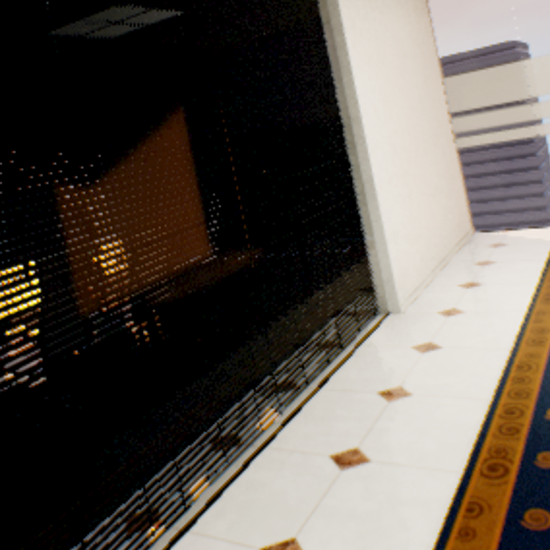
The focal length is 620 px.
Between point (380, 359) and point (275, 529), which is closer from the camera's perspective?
point (275, 529)

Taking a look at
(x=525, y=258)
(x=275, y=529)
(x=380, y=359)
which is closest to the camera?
(x=275, y=529)

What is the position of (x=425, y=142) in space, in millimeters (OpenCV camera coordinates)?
(1563, -1465, 6713)

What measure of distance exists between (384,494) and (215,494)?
804mm

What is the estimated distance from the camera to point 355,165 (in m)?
5.31

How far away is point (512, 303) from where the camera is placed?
5327mm

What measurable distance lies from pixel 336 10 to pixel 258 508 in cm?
378

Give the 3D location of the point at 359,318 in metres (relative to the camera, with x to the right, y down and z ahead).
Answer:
(0.67, 0.30, 5.58)

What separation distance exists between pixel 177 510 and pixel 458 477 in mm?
1289

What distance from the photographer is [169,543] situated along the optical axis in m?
2.98

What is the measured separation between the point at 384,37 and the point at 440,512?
174 inches

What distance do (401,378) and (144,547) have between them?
6.46 feet

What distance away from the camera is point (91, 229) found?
2664mm

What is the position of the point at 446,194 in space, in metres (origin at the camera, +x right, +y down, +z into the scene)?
(1.88, -0.97, 7.22)

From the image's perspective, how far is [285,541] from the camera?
2.89m

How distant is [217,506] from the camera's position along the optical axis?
320cm

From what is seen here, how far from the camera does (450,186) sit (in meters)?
7.41

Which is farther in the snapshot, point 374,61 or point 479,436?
point 374,61

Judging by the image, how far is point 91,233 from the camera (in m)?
2.67

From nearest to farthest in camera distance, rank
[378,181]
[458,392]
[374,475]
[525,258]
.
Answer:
[374,475] < [458,392] < [378,181] < [525,258]

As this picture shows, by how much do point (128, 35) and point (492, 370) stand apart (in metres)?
2.96

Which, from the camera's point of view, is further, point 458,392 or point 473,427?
point 458,392

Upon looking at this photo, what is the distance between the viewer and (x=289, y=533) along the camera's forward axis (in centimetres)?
294
